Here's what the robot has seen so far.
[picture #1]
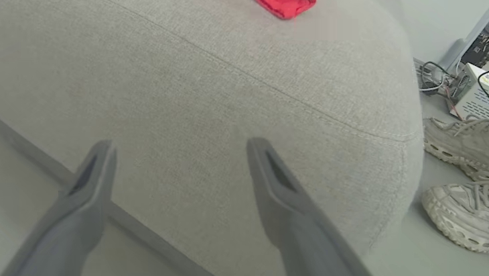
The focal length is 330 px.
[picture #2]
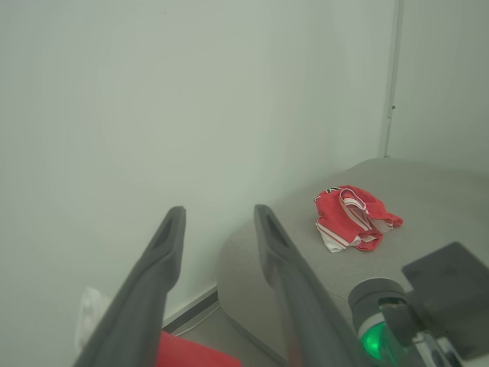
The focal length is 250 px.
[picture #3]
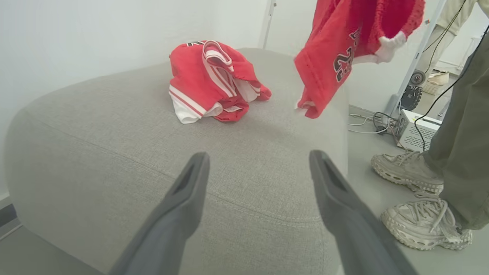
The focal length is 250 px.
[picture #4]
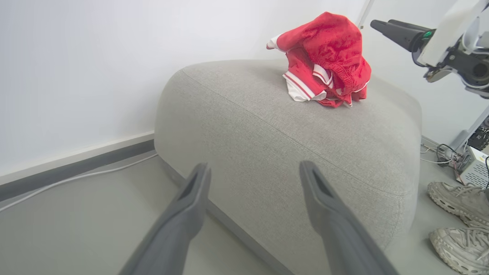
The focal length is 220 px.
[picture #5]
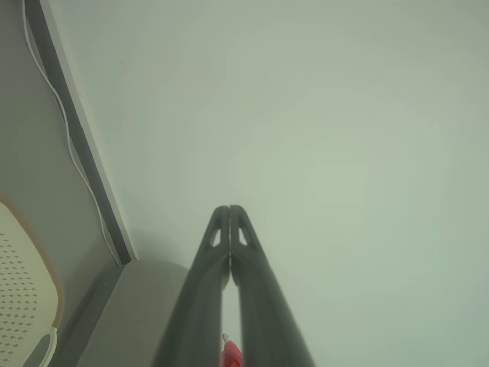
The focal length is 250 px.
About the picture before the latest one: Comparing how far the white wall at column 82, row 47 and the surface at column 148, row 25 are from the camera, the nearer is the white wall at column 82, row 47.
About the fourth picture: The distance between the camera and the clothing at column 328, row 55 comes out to 0.43 m.
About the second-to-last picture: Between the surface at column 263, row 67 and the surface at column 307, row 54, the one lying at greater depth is the surface at column 263, row 67.
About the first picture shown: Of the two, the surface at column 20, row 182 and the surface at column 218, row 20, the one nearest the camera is the surface at column 218, row 20.
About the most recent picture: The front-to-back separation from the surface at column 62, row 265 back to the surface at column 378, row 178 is 0.12 m.
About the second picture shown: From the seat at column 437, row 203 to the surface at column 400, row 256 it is 0.34 m.
